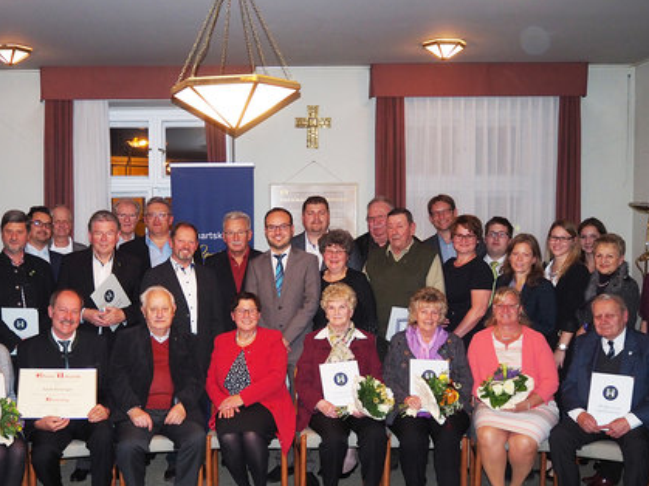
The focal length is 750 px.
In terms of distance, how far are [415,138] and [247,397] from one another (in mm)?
4660

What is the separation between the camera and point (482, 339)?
511 centimetres

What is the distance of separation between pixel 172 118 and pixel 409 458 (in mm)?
5615

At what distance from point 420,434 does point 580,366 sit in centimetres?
113

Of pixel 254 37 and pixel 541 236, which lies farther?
pixel 541 236

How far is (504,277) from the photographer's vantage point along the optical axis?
5.58 m

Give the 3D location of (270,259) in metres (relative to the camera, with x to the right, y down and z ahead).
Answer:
(-0.39, 0.12, 5.45)

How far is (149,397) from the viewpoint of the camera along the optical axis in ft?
15.8

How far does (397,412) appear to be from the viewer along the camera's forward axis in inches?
195

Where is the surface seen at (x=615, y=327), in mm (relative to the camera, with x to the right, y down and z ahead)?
(1791, 528, 4821)

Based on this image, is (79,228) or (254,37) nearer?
(254,37)

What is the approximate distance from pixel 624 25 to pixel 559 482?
4312 mm

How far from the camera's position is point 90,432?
15.0 ft

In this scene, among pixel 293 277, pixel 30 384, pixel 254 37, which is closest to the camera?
pixel 30 384

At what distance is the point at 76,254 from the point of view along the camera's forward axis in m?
5.34

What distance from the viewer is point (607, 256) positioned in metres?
5.23

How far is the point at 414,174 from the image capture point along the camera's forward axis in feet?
28.4

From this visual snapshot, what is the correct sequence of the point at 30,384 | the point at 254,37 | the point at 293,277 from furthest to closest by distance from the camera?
the point at 254,37 → the point at 293,277 → the point at 30,384

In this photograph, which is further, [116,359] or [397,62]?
[397,62]

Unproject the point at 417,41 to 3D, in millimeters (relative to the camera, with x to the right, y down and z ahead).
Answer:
(873, -1920, 7448)

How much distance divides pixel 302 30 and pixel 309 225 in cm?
208

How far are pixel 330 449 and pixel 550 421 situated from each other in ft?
4.69

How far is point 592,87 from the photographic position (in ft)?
29.2
